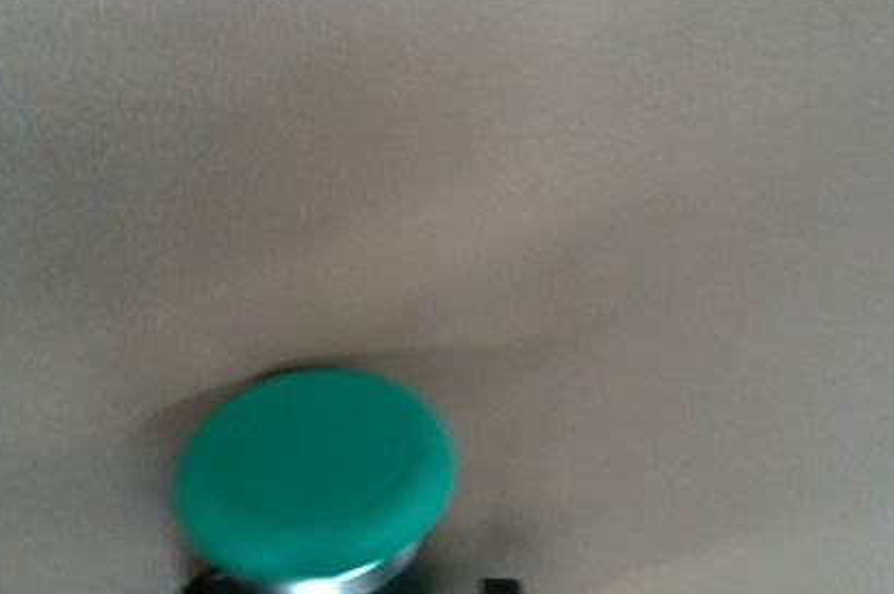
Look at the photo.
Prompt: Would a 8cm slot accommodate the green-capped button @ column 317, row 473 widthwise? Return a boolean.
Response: True

